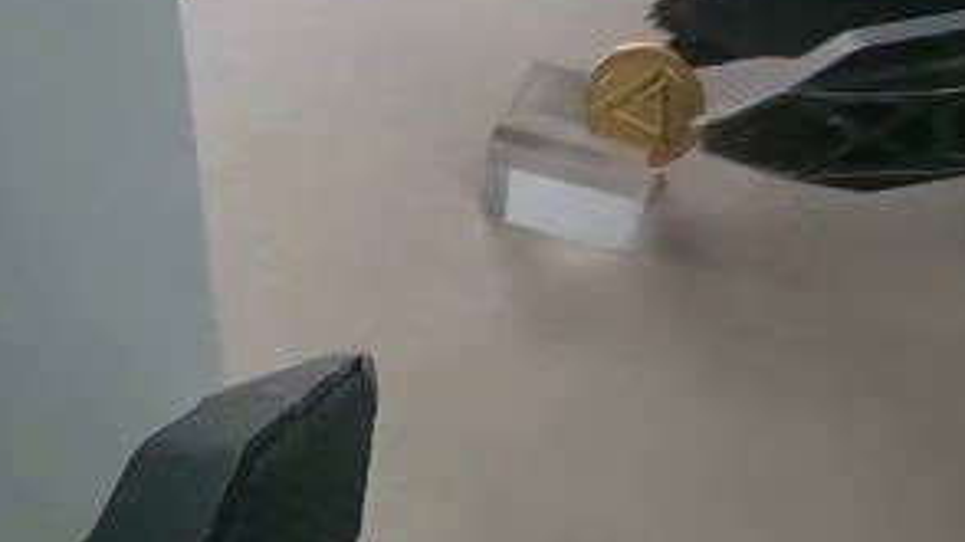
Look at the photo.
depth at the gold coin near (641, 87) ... 9.5 inches.
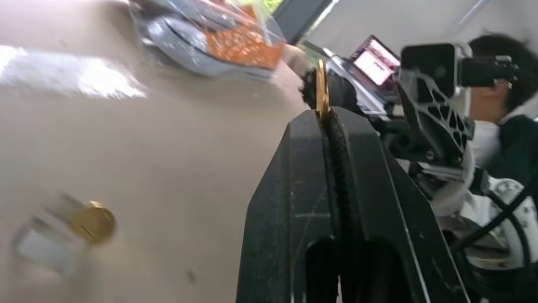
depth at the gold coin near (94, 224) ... 7.9 inches.
